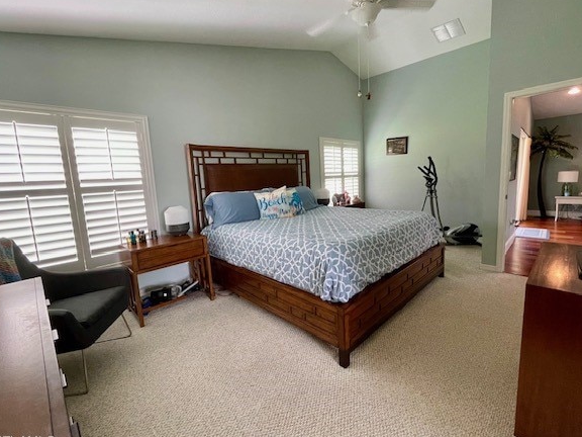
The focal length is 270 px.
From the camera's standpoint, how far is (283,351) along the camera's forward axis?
6.97 feet

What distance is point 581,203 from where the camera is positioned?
19.1ft

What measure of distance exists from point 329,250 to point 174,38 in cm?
297

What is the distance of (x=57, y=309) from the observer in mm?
1905

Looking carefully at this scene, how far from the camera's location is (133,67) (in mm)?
2887

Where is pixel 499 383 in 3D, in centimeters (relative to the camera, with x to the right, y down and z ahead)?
(132, 104, 167)

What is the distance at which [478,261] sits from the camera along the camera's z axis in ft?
12.4

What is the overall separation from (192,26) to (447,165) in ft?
14.5

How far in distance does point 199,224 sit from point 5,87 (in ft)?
6.76

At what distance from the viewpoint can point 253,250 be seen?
258cm

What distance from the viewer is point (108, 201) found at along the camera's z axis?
2.88 m

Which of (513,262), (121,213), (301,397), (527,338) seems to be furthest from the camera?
(513,262)

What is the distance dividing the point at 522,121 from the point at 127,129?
628cm

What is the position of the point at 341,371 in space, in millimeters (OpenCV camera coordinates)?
(352, 1061, 1878)

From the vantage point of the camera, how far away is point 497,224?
129 inches

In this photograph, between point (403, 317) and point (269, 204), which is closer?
point (403, 317)

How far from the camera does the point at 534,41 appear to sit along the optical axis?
2.78 meters

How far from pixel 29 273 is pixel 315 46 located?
14.8 ft

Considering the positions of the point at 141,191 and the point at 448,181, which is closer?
the point at 141,191

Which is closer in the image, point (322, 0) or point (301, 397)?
point (301, 397)

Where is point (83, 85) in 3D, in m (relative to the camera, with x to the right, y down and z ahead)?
(-2.00, -1.29, 2.63)

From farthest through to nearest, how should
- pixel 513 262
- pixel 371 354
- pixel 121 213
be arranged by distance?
pixel 513 262
pixel 121 213
pixel 371 354

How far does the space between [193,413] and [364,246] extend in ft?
5.04
